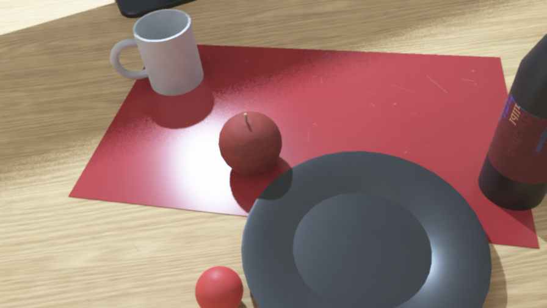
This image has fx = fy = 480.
| the mug at (163, 56) distance from lens | 0.558 metres |
| camera range to pixel (137, 56) | 0.667 metres |
| the plate at (364, 238) z-depth | 0.435 metres |
| more remote of pixel (487, 281) and pixel (129, 11) | pixel (129, 11) |
| deeper object, pixel (417, 201) vs the ball at (219, 288) | pixel (417, 201) |
